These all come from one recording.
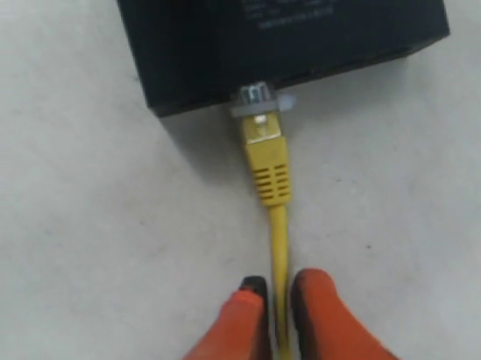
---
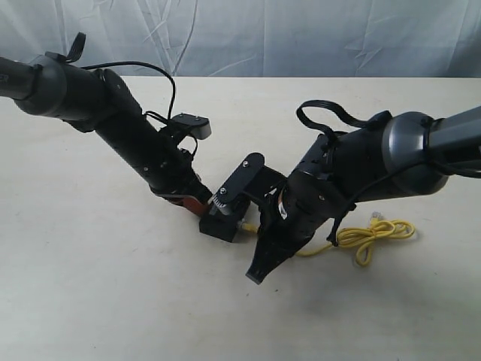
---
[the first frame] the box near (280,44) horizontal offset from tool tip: Left by 1 mm
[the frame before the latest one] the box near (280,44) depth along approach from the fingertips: 10 mm
